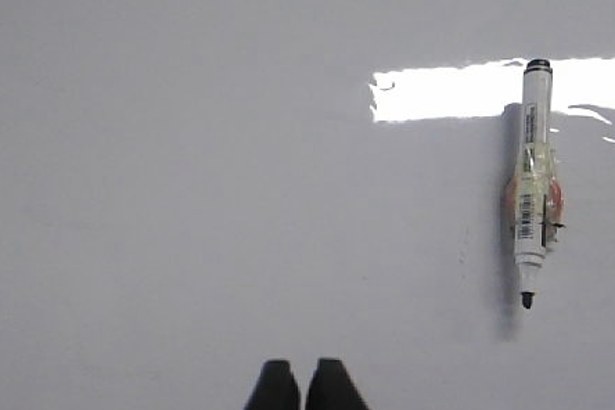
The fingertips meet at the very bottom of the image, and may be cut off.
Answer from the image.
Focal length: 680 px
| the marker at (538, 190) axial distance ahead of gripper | 9.0 inches |
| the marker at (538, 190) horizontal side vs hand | right |
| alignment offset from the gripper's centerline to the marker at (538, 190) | 4.8 inches right, 1.5 inches down |
